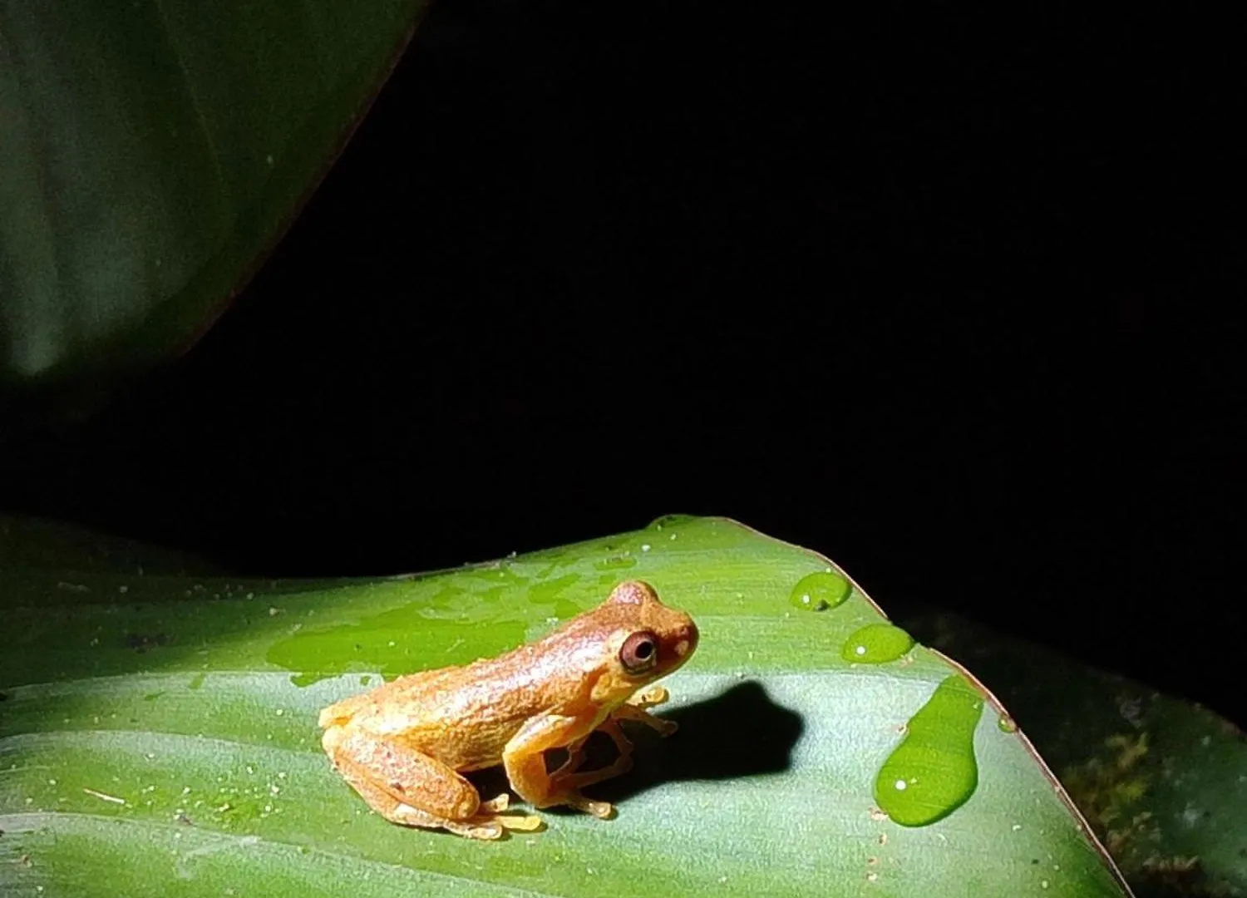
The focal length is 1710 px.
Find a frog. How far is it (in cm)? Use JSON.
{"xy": [514, 718], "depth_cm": 11.9}
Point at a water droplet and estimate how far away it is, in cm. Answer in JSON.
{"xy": [933, 757], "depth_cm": 10.3}
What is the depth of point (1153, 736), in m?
0.145
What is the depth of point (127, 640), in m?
0.123
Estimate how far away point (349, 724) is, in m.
0.112
